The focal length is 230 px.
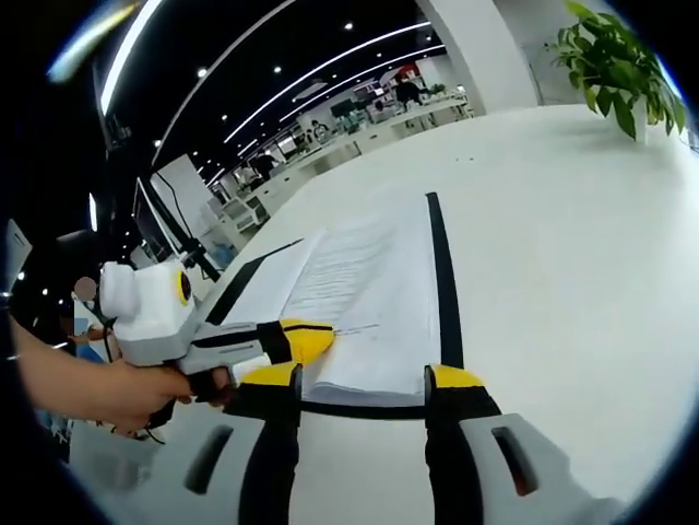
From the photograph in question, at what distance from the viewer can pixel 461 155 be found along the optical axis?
426mm

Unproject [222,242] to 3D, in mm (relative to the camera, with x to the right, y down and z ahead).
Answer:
(-2391, -444, 3525)

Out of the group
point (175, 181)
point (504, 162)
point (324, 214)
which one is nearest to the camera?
point (504, 162)

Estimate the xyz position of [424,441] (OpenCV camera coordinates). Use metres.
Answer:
(0.040, 0.106, 0.107)

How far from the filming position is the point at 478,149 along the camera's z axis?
417mm

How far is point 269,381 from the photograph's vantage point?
0.083 m

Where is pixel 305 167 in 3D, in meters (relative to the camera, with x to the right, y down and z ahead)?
(-0.651, -1.214, 2.576)

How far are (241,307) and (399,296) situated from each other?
29.2 centimetres

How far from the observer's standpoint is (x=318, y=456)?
4.91 inches

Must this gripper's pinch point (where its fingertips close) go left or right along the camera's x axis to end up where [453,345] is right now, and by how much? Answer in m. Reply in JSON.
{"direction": "right", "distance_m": 0.064}

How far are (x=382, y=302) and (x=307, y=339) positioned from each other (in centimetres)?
7.3

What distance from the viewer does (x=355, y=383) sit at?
0.149m

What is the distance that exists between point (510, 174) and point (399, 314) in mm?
290

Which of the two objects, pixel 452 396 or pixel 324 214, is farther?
pixel 324 214

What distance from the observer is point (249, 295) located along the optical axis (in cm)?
38.1

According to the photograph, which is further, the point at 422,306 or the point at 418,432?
the point at 422,306

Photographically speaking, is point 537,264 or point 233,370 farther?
point 537,264

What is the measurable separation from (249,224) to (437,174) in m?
3.084

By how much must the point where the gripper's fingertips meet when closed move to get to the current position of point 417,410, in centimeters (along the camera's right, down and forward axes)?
(3.4, 3.1, 0.0)

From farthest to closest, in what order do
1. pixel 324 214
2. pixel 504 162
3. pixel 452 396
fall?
pixel 324 214
pixel 504 162
pixel 452 396

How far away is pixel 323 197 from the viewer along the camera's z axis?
0.658m

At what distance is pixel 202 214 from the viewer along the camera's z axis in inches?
135.50

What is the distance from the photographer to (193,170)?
3.605 meters

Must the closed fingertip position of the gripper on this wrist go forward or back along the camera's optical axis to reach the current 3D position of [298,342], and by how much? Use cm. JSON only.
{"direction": "forward", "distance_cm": 4.4}

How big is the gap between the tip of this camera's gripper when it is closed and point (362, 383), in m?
0.029

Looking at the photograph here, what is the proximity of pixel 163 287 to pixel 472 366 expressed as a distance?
213mm

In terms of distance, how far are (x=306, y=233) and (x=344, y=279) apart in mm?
255
